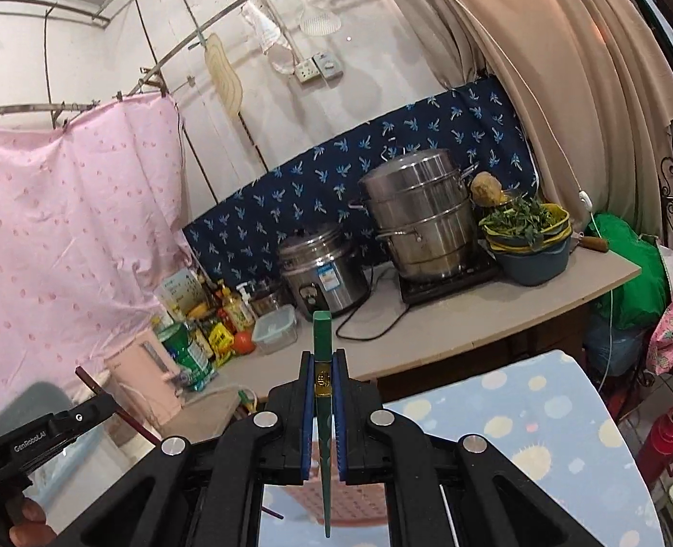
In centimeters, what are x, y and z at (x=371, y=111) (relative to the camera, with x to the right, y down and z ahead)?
(14.2, -63.6, 104.2)

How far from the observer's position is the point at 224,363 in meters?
0.935

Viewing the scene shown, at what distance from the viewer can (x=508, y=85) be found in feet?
2.352

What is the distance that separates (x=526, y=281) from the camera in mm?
610

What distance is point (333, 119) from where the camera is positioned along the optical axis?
107.1 centimetres

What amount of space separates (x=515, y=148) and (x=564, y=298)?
1.873 ft

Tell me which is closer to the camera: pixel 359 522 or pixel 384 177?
pixel 359 522

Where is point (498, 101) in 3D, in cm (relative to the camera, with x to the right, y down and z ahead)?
(57.7, -61.3, 81.2)

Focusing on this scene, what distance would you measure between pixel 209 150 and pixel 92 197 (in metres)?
0.564

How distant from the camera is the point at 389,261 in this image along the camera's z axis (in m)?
1.181

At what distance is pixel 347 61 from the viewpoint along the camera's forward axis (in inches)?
38.47

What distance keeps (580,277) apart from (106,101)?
1.714m

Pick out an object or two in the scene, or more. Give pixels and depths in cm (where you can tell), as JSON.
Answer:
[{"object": "red chopstick", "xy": [87, 381]}, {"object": "green chopstick", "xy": [323, 340]}, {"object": "pink basket", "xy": [351, 508], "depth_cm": 29.1}, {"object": "blue polka-dot cloth", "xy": [539, 422], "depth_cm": 32.6}]

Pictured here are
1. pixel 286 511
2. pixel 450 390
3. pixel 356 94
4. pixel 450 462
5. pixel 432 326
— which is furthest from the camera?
pixel 356 94

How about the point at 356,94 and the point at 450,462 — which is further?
the point at 356,94

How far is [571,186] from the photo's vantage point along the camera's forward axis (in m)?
0.748

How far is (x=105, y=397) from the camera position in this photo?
15.8cm

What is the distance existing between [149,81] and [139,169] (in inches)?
18.82
